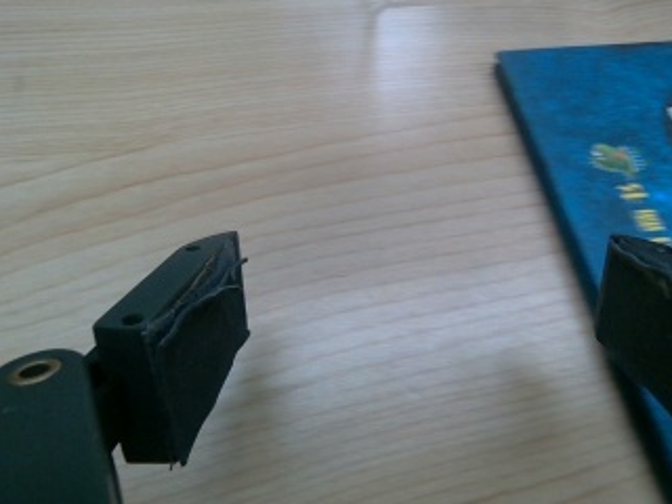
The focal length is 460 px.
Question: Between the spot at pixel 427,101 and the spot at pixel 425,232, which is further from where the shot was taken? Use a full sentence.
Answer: When the spot at pixel 425,232 and the spot at pixel 427,101 are compared by camera distance, the farther is the spot at pixel 427,101.

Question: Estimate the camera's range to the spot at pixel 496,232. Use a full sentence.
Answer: Along the camera's viewing axis, the spot at pixel 496,232 is 13.1 centimeters out.

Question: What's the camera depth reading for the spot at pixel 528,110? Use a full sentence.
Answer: The photo places the spot at pixel 528,110 at a depth of 14.7 centimeters.

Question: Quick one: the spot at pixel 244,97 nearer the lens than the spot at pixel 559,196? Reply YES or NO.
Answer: NO.

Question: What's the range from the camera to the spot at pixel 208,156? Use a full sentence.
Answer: The spot at pixel 208,156 lies at roughly 14.6 centimeters from the camera.

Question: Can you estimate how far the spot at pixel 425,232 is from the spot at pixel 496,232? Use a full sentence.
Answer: Measured point to point, the spot at pixel 496,232 and the spot at pixel 425,232 are 2.1 centimeters apart.

